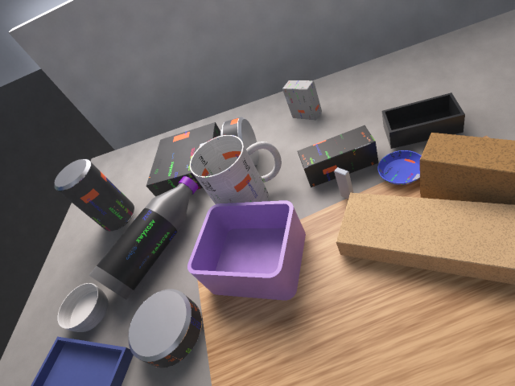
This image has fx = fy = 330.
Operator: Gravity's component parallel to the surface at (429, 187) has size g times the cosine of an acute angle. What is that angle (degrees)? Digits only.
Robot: 0
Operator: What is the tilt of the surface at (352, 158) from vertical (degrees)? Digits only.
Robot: 0
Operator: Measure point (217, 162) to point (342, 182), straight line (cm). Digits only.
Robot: 19
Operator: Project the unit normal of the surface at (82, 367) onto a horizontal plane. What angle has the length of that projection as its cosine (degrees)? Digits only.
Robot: 90
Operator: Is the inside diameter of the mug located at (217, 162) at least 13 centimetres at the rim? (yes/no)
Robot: No
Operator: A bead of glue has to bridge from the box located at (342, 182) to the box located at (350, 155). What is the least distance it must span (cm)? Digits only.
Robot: 3
